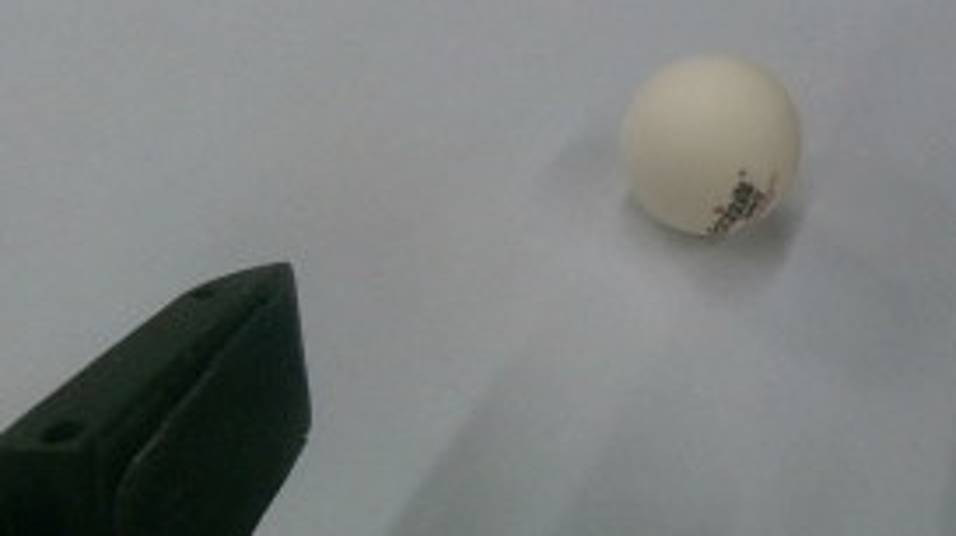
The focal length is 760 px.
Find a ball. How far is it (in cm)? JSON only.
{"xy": [712, 145], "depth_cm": 15.1}
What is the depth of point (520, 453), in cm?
13.7
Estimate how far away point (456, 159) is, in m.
0.189
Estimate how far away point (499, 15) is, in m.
0.234
